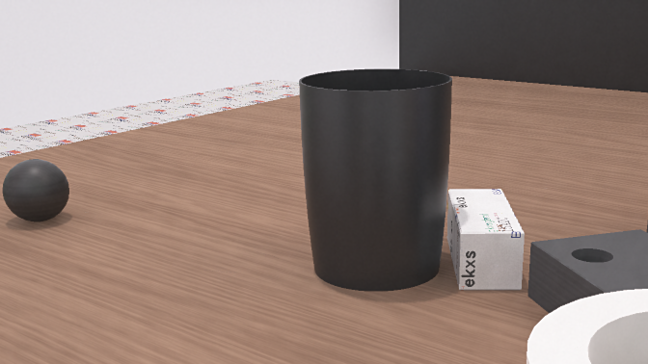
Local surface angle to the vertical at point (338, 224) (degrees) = 3
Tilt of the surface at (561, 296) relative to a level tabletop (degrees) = 90
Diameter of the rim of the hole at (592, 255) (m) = 0.02
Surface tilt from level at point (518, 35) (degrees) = 90
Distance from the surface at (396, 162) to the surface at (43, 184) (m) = 0.24
